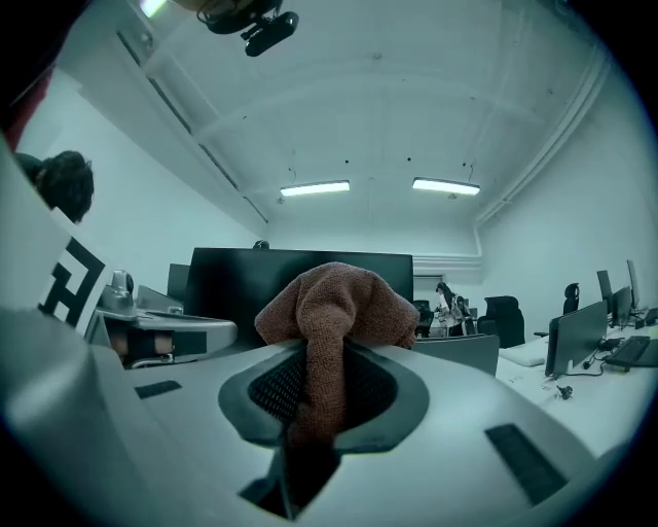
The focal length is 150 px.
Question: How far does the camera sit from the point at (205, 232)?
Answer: About 2.17 metres.

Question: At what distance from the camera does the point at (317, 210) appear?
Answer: 3.71 metres.

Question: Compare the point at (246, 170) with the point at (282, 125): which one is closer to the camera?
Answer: The point at (282, 125) is nearer.

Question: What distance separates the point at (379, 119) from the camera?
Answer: It's 1.68 metres away.

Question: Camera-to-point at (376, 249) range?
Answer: Roughly 3.25 metres.

